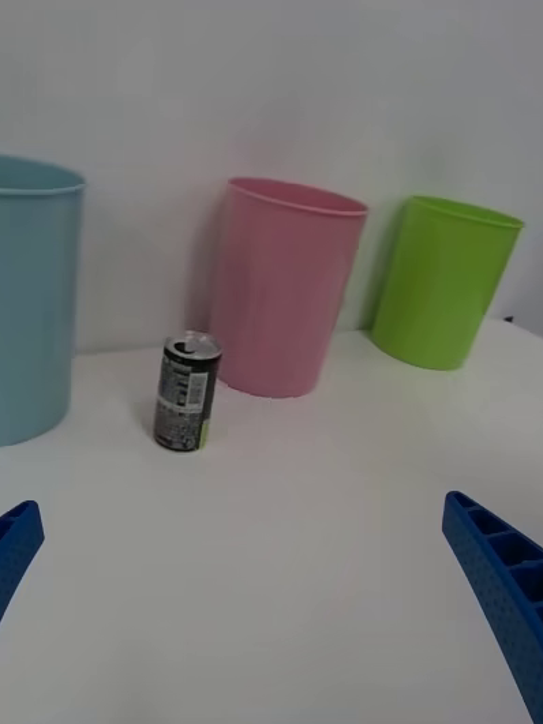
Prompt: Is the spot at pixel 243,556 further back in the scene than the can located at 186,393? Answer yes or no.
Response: No

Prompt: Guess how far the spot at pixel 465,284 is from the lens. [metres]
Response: 0.718

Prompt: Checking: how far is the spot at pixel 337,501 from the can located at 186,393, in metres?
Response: 0.162

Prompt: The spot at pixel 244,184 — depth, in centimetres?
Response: 62.1

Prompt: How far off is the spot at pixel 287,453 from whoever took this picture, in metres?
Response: 0.526

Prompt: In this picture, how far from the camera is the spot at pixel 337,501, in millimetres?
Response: 470

